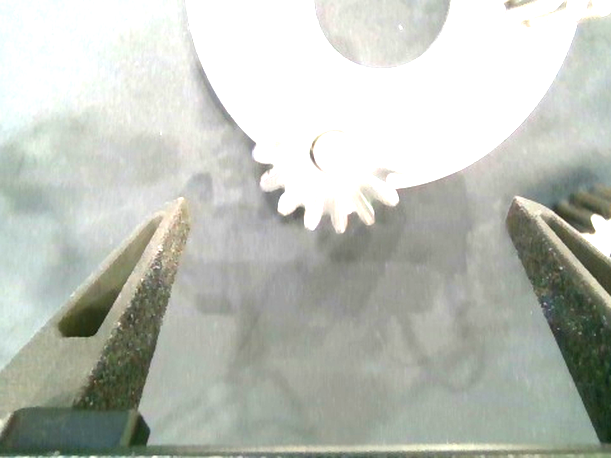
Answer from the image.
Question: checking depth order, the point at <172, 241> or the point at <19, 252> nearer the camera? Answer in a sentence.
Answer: Checking the point at <172, 241> against the point at <19, 252>, the one with less depth is the point at <172, 241>.

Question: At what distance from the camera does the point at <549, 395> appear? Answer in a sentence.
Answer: From where the picture was taken, the point at <549, 395> is about 205 mm away.

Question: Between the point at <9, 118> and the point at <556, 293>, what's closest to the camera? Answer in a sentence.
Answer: Between the point at <9, 118> and the point at <556, 293>, the one closer to the camera is the point at <556, 293>.

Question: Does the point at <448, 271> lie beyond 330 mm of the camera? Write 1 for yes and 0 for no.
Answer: 0

